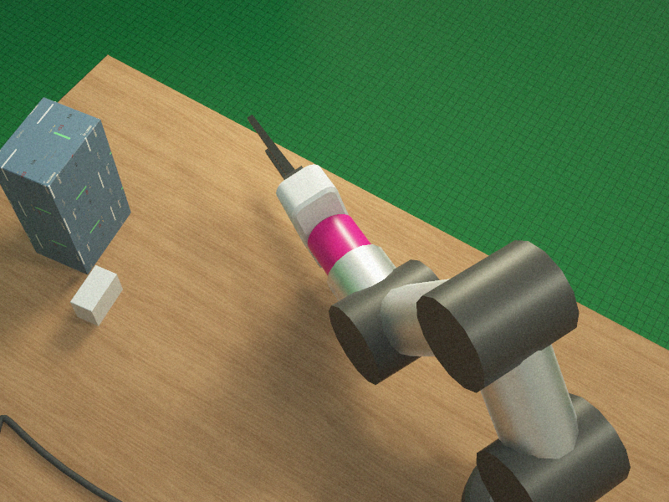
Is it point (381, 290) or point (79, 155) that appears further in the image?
point (79, 155)

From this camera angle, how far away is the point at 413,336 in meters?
0.72

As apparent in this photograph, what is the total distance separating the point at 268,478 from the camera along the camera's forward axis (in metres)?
0.85

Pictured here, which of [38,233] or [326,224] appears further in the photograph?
[38,233]

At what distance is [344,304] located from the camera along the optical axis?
2.559 ft

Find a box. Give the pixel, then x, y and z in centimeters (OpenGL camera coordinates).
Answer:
[63, 184], at (-25.9, 6.4, -84.2)

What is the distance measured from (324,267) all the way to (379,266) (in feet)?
0.21

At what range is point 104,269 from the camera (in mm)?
924

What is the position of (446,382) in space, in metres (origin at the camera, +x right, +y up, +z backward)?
(0.115, -0.135, -0.901)

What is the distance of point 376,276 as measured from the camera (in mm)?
802

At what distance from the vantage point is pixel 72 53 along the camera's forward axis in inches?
82.68

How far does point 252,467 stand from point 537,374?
0.33 meters

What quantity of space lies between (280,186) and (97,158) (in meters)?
0.19

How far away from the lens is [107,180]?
0.92m

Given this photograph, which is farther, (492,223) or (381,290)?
(492,223)

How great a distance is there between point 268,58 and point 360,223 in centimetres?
119.9

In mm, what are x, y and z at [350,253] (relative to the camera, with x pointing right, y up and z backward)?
(15, -3, -819)

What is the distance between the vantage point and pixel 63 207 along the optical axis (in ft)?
2.81
